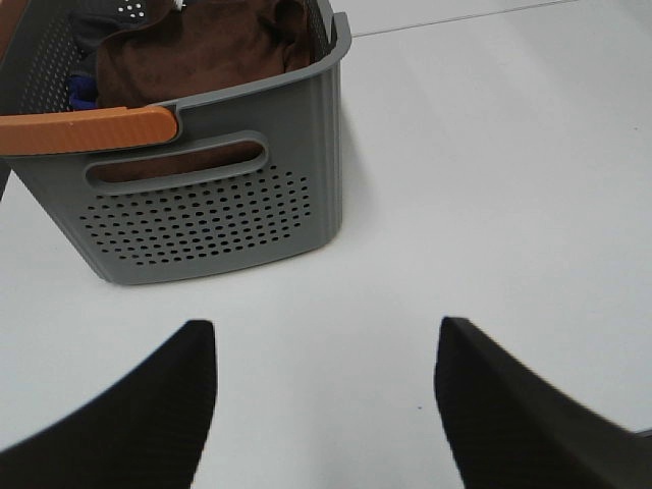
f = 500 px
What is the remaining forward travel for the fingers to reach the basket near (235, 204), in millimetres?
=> About 264 mm
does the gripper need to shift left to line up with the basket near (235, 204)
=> Yes
